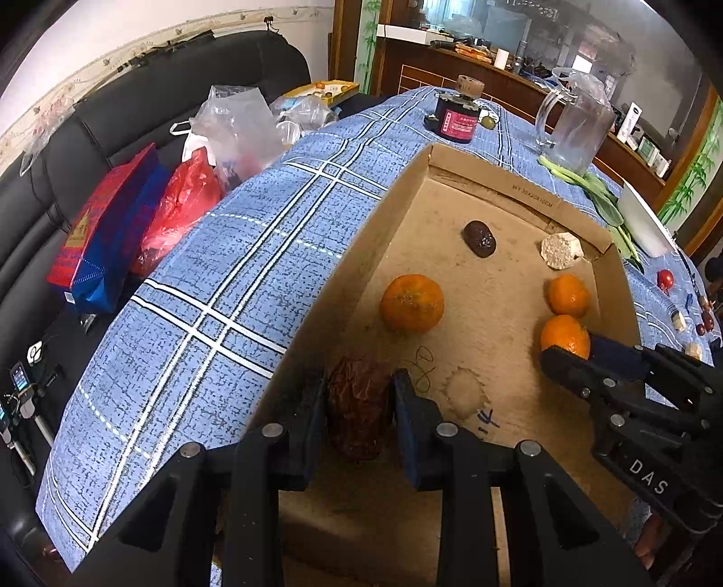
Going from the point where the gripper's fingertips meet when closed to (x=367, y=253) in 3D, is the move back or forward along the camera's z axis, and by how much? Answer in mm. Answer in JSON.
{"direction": "forward", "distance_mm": 20}

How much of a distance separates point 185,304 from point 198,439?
7.4 centimetres

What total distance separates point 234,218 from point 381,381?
0.484ft

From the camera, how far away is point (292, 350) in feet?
0.334

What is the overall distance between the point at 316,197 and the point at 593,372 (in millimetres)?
209

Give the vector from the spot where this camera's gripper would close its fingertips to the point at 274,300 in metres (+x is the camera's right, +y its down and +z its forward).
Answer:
(-0.047, -0.036, 0.018)

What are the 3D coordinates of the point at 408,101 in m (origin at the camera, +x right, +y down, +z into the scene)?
(0.074, -0.314, 0.343)

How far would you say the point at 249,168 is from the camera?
54.2 cm

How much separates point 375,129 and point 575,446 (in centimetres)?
33.7

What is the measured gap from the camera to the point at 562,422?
0.406 feet

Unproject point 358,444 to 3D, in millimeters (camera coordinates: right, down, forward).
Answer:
(-1, 54, 98)

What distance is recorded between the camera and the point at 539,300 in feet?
0.557

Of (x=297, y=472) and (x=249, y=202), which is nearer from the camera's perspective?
(x=297, y=472)

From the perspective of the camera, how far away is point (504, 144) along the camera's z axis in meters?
0.322

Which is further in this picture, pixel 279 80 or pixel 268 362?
pixel 279 80

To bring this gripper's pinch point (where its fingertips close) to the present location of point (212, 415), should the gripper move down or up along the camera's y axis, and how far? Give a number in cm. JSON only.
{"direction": "down", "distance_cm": 1.9}

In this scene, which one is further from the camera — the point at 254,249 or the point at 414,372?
the point at 254,249

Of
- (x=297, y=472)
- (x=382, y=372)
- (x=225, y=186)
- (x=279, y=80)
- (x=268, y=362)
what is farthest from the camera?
(x=279, y=80)

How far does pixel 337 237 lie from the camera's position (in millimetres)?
181

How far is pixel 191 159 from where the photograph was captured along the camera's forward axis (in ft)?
1.436

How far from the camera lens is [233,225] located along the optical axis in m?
0.169

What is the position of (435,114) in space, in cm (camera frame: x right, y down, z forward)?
(9.6, -24.2, 28.5)

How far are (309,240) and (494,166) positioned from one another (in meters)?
0.168

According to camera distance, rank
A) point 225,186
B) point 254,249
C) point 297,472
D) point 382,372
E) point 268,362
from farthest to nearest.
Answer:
point 225,186, point 254,249, point 268,362, point 382,372, point 297,472

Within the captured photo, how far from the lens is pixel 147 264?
437mm

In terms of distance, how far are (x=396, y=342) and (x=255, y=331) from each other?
7.5 centimetres

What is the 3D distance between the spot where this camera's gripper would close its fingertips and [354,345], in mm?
18
